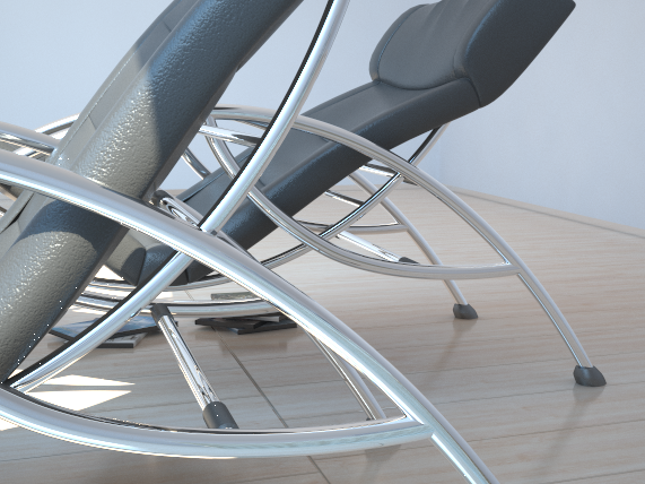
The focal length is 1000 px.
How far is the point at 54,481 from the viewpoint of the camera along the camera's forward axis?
185 centimetres

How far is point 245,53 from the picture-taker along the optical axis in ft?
3.74

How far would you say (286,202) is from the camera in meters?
2.17

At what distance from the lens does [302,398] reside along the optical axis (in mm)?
2312

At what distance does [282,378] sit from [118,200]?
1.47 metres

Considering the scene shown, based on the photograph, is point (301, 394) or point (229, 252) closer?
point (229, 252)

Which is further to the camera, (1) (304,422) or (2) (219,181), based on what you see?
(2) (219,181)

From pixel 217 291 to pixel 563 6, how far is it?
5.79 ft

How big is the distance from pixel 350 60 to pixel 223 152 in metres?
5.18

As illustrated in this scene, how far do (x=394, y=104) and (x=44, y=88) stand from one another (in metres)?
4.63

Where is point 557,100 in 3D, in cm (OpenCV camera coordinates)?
(134, -81, 560)

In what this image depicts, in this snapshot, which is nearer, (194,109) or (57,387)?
(194,109)

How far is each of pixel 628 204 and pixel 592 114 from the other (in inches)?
22.9

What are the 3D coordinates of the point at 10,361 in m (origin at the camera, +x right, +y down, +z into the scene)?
(-0.33, 0.13, 1.11)

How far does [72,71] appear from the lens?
664 centimetres

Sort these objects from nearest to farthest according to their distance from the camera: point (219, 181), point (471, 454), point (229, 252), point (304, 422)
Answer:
1. point (229, 252)
2. point (471, 454)
3. point (304, 422)
4. point (219, 181)

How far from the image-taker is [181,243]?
1.09 metres

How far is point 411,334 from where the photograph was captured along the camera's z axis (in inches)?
115

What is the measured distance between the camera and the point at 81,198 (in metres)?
1.06

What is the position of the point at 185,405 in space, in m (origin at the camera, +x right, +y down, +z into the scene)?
(-0.30, 0.36, 2.28)

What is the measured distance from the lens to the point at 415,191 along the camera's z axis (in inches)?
282

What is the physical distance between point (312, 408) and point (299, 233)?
1.31 feet

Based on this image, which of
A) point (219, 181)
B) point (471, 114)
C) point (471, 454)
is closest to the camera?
point (471, 454)
